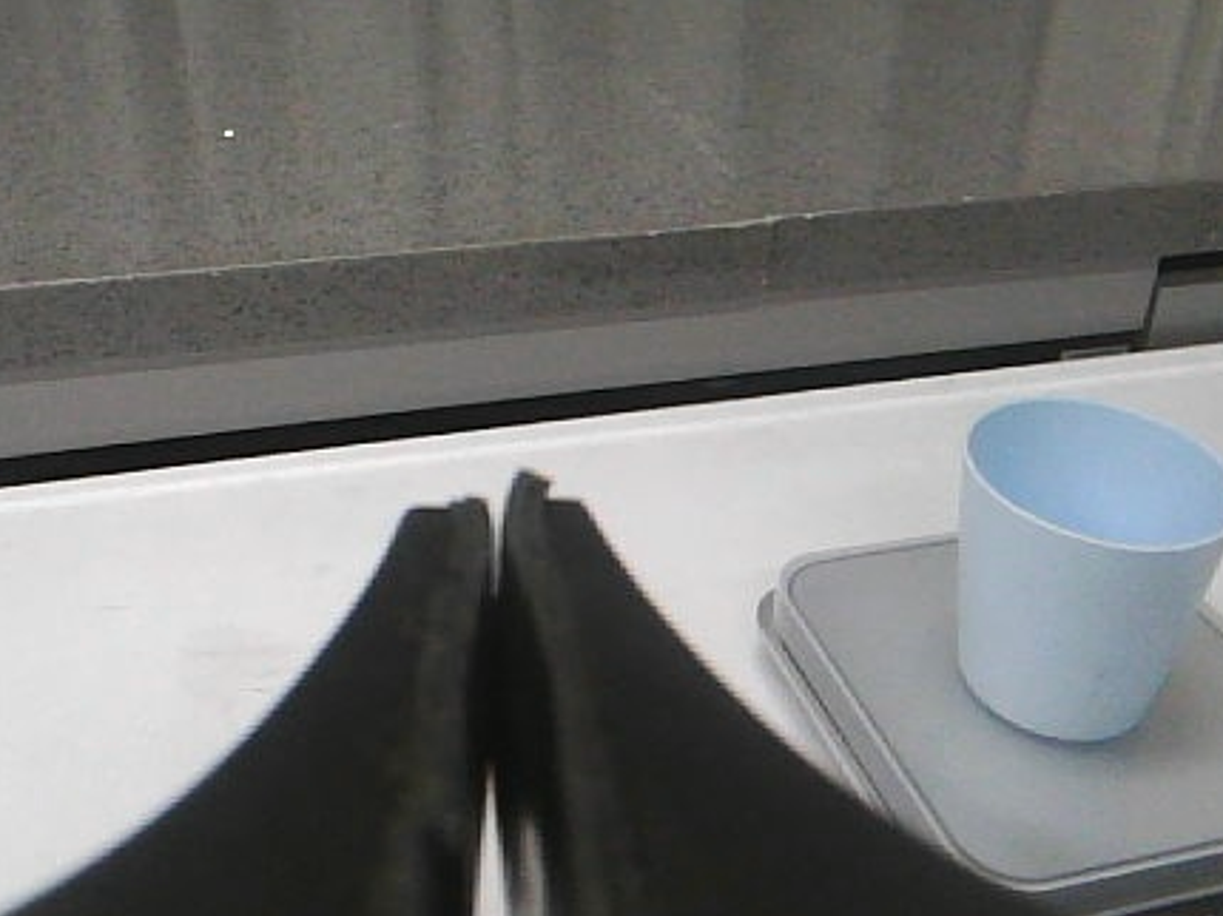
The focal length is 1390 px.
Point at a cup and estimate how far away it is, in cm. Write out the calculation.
Location: (1099, 510)
Edges: (1020, 724), (1125, 411)
Span in the image = √((1125 − 1020)² + (724 − 411)²) = 330 px
Physical span ≈ 9.9 cm
Depth = focal length × physical span ÷ span in the image = 1390 × 9.9 ÷ 330 = 41.7 cm
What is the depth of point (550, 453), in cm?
62.5
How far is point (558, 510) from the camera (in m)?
0.119
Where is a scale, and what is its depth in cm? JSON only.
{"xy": [1218, 843], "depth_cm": 38.9}
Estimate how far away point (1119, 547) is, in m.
0.370
